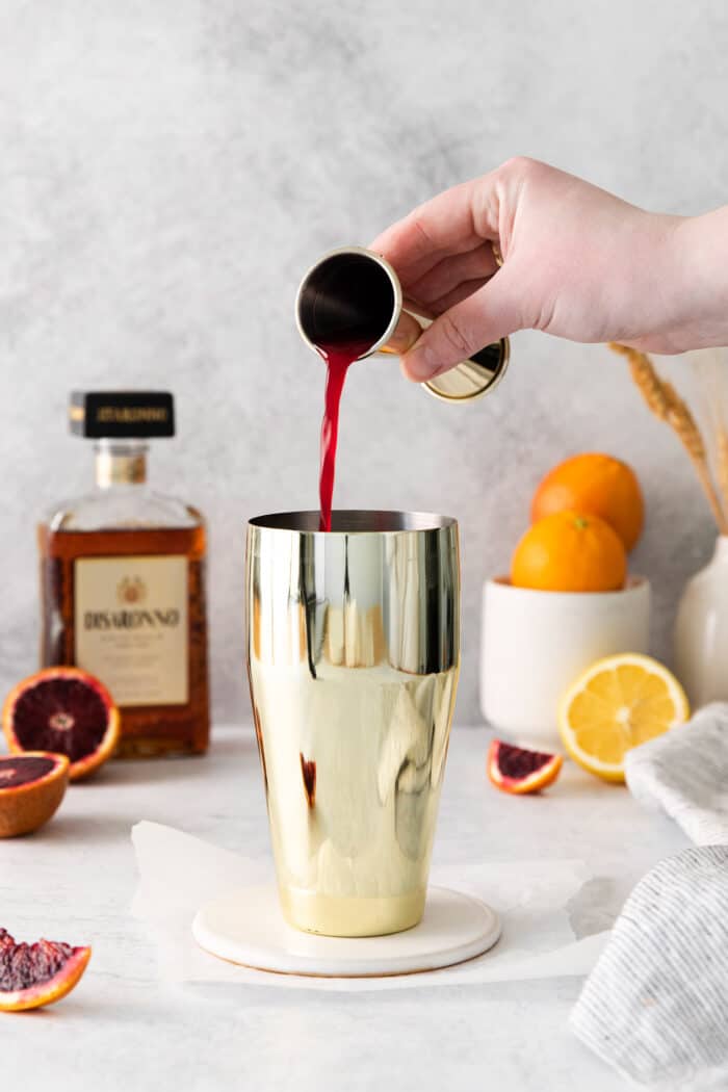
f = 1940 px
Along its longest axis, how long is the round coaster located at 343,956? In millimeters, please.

128 millimeters.

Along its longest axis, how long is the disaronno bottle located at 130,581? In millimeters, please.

206 millimeters.

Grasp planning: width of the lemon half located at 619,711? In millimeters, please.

About 72 millimeters.

